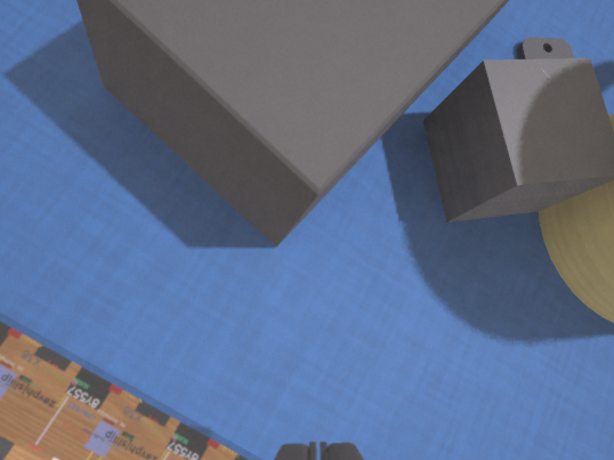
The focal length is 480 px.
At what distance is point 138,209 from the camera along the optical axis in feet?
0.45

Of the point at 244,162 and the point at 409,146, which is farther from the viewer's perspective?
the point at 409,146

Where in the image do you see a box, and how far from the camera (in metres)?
(281, 61), 0.101 metres

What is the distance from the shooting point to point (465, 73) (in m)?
0.18

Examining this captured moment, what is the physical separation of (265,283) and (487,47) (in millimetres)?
123

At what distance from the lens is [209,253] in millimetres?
138

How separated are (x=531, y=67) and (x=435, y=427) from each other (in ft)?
0.35

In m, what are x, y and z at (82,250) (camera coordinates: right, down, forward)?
(-0.061, 0.006, 0.130)

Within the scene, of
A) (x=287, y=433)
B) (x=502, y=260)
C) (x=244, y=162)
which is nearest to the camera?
(x=244, y=162)

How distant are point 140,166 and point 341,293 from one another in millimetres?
70

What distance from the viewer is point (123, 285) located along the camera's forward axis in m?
0.13

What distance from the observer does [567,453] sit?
148 millimetres

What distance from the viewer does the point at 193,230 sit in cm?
13.9

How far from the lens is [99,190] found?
13.5 centimetres

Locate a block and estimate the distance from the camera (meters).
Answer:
(522,138), 0.129 meters

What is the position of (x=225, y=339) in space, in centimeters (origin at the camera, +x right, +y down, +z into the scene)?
(-2.3, 3.0, 13.3)

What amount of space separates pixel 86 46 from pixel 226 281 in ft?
0.27

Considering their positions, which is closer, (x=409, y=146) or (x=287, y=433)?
(x=287, y=433)

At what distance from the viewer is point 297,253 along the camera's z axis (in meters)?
0.14
